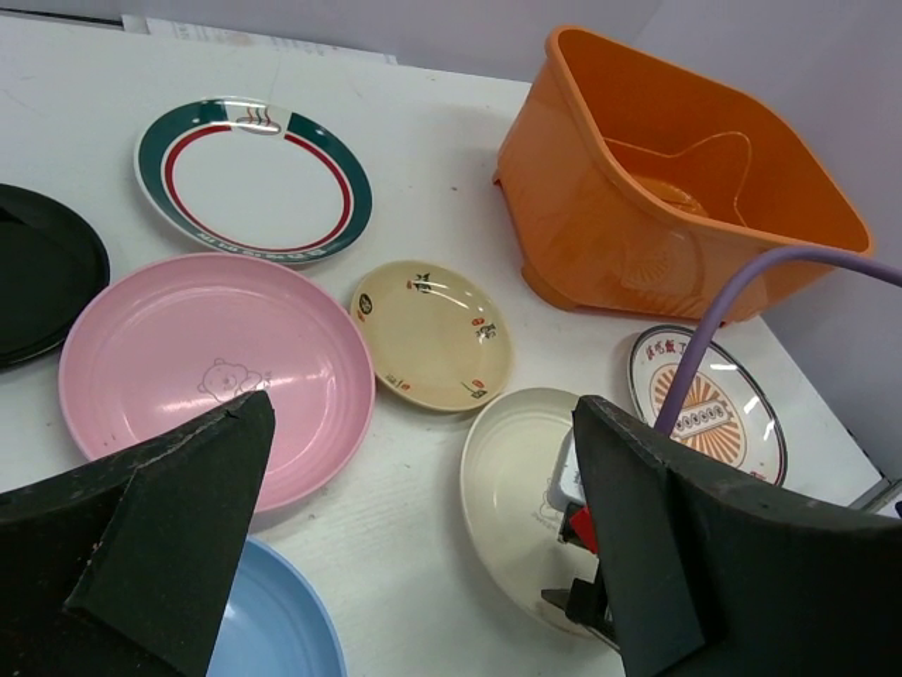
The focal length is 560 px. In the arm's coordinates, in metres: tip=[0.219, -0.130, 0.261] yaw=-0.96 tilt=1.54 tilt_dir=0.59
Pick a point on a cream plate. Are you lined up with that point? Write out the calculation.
Cream plate: pixel (437, 334)
Going straight down, the gripper lands at: (266, 593)
Error right in the picture: about 0.109 m
Error up in the picture: about 0.227 m
Picture right, in the arm's axes = (cos(yaw), sin(yaw)) = (cos(-0.96), sin(-0.96)) = (0.574, -0.819)
Picture up, in the arm's axes = (-sin(yaw), cos(yaw)) = (0.819, 0.574)
Move = error right * picture right + error up * picture up = 0.109 * (0.574, -0.819) + 0.227 * (0.819, 0.574) = (0.248, 0.041) m
Goal = tip + move = (0.219, -0.130) + (0.248, 0.041) = (0.467, -0.089) m
Distance to move = sqrt(0.248^2 + 0.041^2) = 0.251 m
Lined up (within 0.02 m)? 0.251 >= 0.02, so no
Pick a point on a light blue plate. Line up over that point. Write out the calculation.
Light blue plate: pixel (276, 631)
Going straight down, the gripper lands at: (266, 593)
Error right in the picture: about 0.011 m
Error up in the picture: about -0.017 m
Picture right, in the arm's axes = (cos(yaw), sin(yaw)) = (cos(-0.96), sin(-0.96)) = (0.574, -0.819)
Picture up, in the arm's axes = (-sin(yaw), cos(yaw)) = (0.819, 0.574)
Move = error right * picture right + error up * picture up = 0.011 * (0.574, -0.819) + (-0.017) * (0.819, 0.574) = (-0.008, -0.019) m
Goal = tip + move = (0.219, -0.130) + (-0.008, -0.019) = (0.211, -0.149) m
Distance to move = sqrt((-0.008)^2 + (-0.019)^2) = 0.021 m
Lined up before the move (within 0.02 m)? 0.021 >= 0.02, so no
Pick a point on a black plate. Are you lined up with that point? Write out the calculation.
Black plate: pixel (54, 264)
Going straight down, the gripper lands at: (266, 593)
Error right in the picture: about -0.181 m
Error up in the picture: about 0.194 m
Picture right, in the arm's axes = (cos(yaw), sin(yaw)) = (cos(-0.96), sin(-0.96)) = (0.574, -0.819)
Picture up, in the arm's axes = (-sin(yaw), cos(yaw)) = (0.819, 0.574)
Move = error right * picture right + error up * picture up = -0.181 * (0.574, -0.819) + 0.194 * (0.819, 0.574) = (0.055, 0.260) m
Goal = tip + move = (0.219, -0.130) + (0.055, 0.260) = (0.274, 0.130) m
Distance to move = sqrt(0.055^2 + 0.260^2) = 0.266 m
Lined up (within 0.02 m)? 0.266 >= 0.02, so no
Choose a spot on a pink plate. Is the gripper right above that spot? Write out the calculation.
Pink plate: pixel (199, 330)
Going straight down, the gripper lands at: (266, 593)
Error right in the picture: about -0.079 m
Error up in the picture: about 0.175 m
Picture right, in the arm's axes = (cos(yaw), sin(yaw)) = (cos(-0.96), sin(-0.96)) = (0.574, -0.819)
Picture up, in the arm's axes = (-sin(yaw), cos(yaw)) = (0.819, 0.574)
Move = error right * picture right + error up * picture up = -0.079 * (0.574, -0.819) + 0.175 * (0.819, 0.574) = (0.098, 0.165) m
Goal = tip + move = (0.219, -0.130) + (0.098, 0.165) = (0.317, 0.035) m
Distance to move = sqrt(0.098^2 + 0.165^2) = 0.192 m
Lined up (within 0.02 m)? 0.192 >= 0.02, so no
